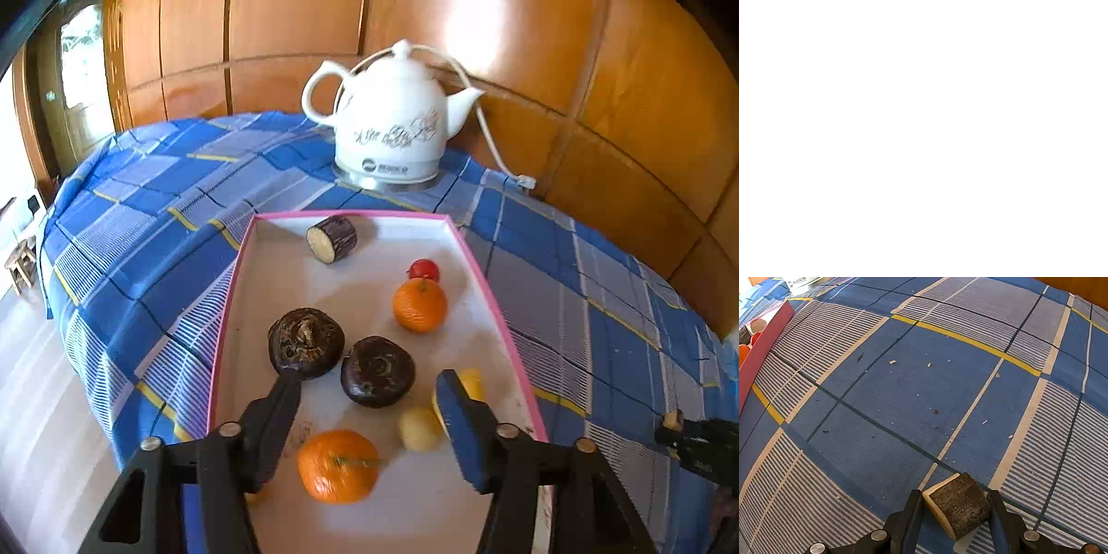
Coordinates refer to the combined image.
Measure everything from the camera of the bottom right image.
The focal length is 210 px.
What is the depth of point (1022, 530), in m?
0.083
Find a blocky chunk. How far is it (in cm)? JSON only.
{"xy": [960, 505], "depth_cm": 9.5}
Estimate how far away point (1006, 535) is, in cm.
7.9
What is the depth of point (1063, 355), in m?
0.175
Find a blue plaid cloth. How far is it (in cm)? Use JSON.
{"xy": [898, 403], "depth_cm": 15.0}
